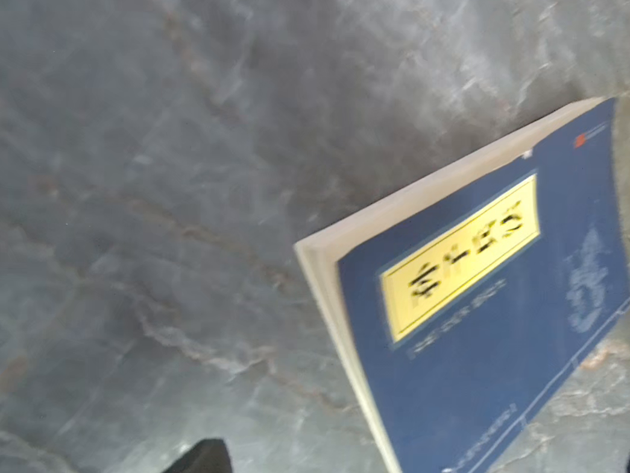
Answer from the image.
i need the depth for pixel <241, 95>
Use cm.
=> 15.0 centimeters
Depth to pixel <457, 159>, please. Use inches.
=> 7.2 inches
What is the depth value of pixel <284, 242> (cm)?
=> 15.6 centimeters
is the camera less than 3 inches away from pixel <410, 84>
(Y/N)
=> N
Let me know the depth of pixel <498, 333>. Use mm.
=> 179 millimeters
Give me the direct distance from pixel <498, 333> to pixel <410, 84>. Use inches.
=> 4.5 inches
